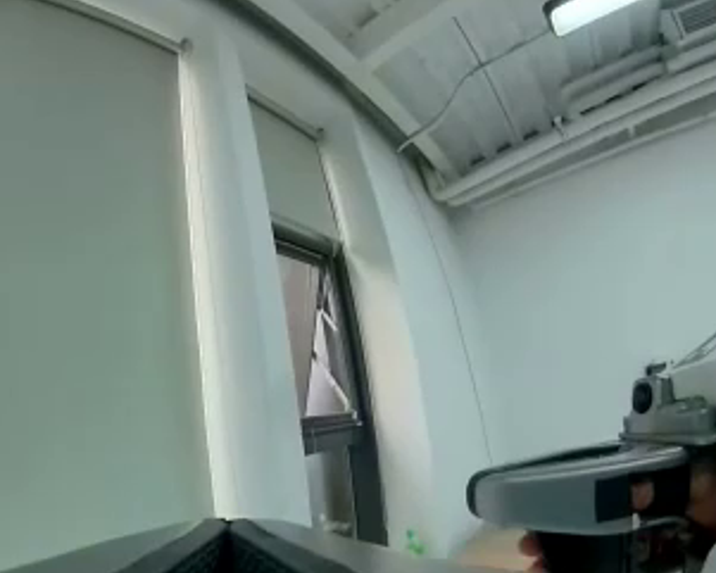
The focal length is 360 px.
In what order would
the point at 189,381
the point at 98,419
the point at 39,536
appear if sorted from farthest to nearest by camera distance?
the point at 189,381, the point at 98,419, the point at 39,536

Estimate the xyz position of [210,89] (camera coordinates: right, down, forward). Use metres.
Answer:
(-0.402, -0.623, 0.995)

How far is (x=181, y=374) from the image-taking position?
27.98 inches

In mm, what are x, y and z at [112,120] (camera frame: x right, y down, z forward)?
(-603, -480, 783)

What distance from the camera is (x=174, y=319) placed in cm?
74.5

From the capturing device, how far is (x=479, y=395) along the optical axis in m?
2.024

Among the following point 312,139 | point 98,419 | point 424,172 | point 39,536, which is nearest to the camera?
point 39,536

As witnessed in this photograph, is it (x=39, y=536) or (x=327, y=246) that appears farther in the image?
(x=327, y=246)

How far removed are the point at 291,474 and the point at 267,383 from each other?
197mm

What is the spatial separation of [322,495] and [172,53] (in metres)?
1.848

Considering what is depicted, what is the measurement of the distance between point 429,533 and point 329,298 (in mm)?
1013

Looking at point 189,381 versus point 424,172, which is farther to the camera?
point 424,172

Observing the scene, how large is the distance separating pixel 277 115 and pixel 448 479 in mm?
1687

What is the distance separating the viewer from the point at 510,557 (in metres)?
1.078

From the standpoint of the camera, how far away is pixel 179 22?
1.038 meters

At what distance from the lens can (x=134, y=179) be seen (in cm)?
78.0

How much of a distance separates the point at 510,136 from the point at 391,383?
2200 mm

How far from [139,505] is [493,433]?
6.833 ft

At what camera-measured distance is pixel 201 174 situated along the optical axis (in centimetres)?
91.7

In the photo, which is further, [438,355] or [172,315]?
[438,355]

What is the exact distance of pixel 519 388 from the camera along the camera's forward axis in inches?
96.67

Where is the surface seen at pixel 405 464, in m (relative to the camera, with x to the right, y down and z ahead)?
(0.213, 0.663, 1.317)

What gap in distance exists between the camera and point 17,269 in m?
0.466
